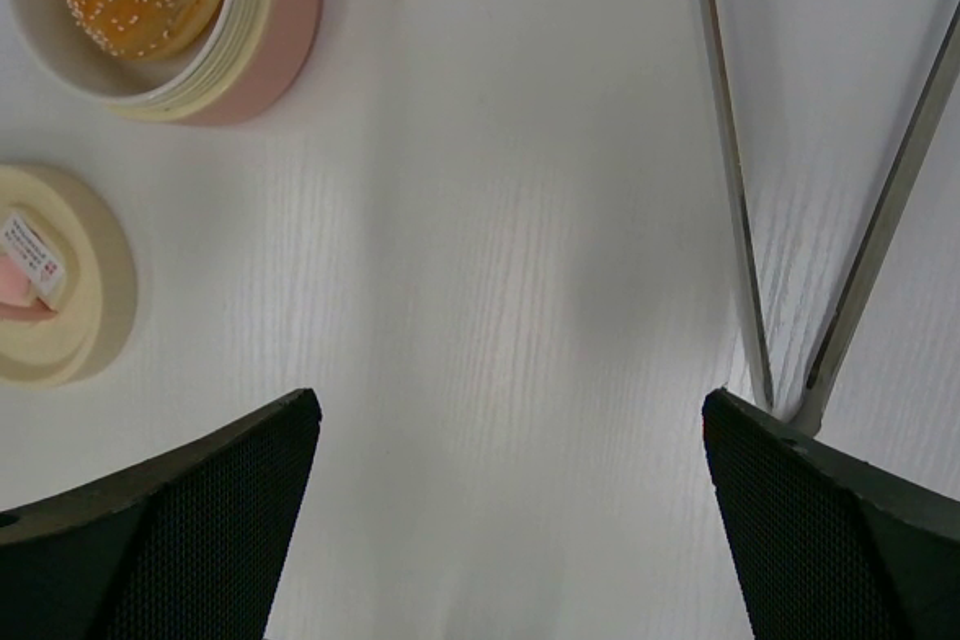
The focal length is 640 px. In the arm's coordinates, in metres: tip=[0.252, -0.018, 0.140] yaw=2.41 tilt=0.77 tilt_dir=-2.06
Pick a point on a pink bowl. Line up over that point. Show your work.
Pink bowl: pixel (288, 38)
Where the gripper would land: (577, 323)
Error right in the image ≈ -0.118 m
Error up in the image ≈ 0.116 m
Image right, in the arm's axes = (cos(yaw), sin(yaw)) = (cos(2.41), sin(2.41)) = (-0.744, 0.668)
Image up, in the arm's axes = (-sin(yaw), cos(yaw)) = (-0.668, -0.744)
Move = error right * image right + error up * image up = -0.118 * (-0.744, 0.668) + 0.116 * (-0.668, -0.744) = (0.010, -0.165) m
Target = tip + move = (0.252, -0.018) + (0.010, -0.165) = (0.262, -0.183) m
Length of the move = sqrt(0.010^2 + (-0.165)^2) = 0.165 m
Lined up before the move (within 0.02 m)? 0.165 >= 0.02, so no
